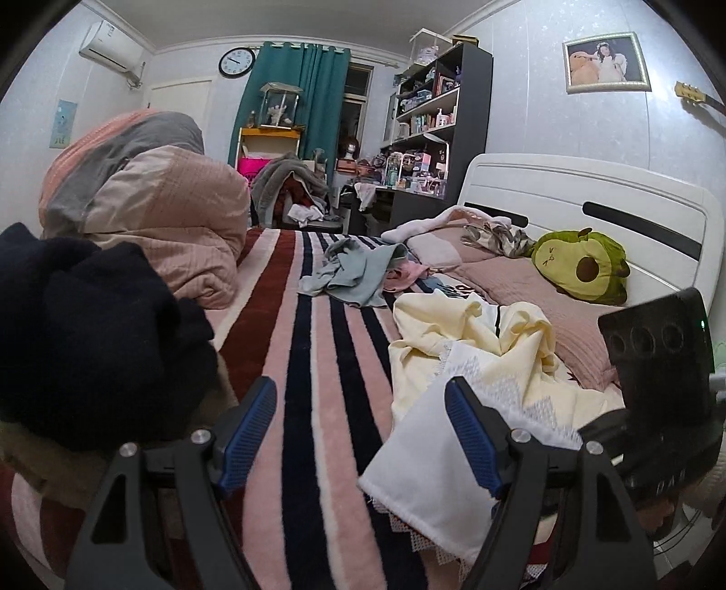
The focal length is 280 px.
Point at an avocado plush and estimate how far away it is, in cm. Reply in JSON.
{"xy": [586, 263], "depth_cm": 65.4}
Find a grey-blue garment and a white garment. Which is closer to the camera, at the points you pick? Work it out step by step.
Grey-blue garment: pixel (351, 275), depth: about 66.1 cm
White garment: pixel (301, 213), depth: about 196.4 cm
Depths: 66.1 < 196.4
Closer to the camera: grey-blue garment
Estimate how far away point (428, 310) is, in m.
0.512
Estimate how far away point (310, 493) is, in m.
0.201
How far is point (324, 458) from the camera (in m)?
0.242
